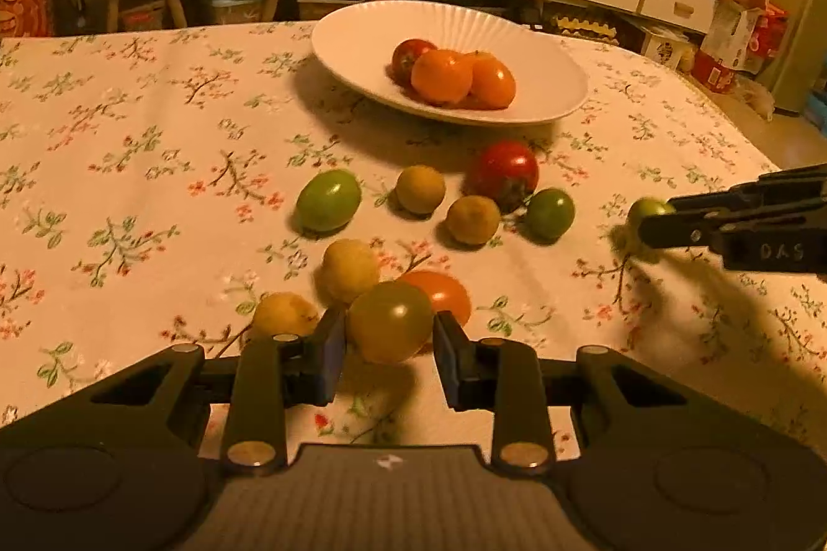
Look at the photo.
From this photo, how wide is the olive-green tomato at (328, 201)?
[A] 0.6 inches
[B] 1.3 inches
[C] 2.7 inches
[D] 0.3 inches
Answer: [B] 1.3 inches
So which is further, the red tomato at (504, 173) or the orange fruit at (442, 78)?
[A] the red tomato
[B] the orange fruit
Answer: [B] the orange fruit
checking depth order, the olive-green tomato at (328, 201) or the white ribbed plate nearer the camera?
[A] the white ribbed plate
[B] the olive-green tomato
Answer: [B] the olive-green tomato
